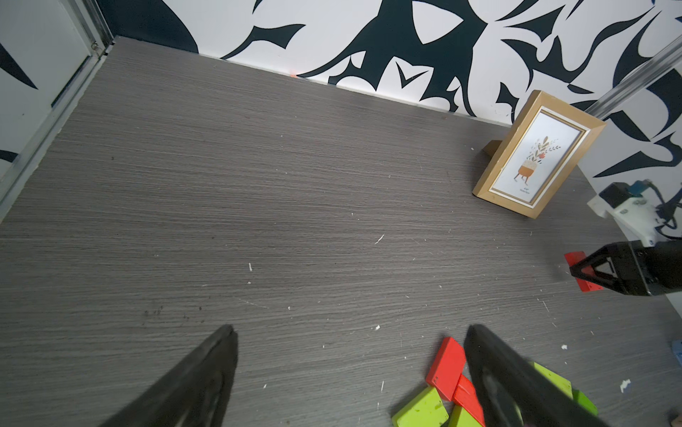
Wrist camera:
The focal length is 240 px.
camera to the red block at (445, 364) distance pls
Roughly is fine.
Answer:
294 mm
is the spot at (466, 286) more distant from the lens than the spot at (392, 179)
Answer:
No
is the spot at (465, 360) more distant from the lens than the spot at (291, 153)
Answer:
No
